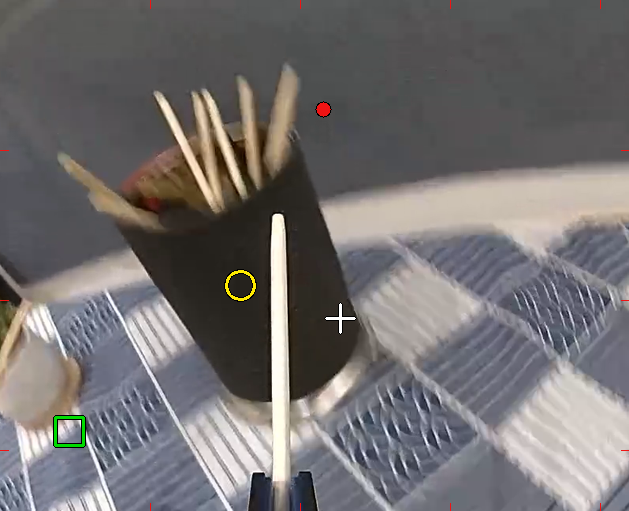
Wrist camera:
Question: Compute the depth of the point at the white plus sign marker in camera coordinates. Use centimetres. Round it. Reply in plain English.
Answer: I'd say 29 cm.

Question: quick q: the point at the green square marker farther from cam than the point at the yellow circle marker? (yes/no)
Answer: Yes

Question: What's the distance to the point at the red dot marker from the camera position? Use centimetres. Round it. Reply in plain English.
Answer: Estimated at 42 cm.

